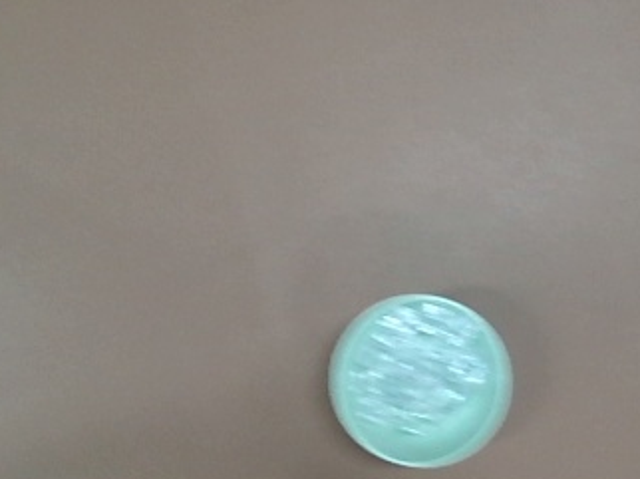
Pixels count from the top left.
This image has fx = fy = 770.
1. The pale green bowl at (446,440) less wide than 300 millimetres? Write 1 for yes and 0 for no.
1
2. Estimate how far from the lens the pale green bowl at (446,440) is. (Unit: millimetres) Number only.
629
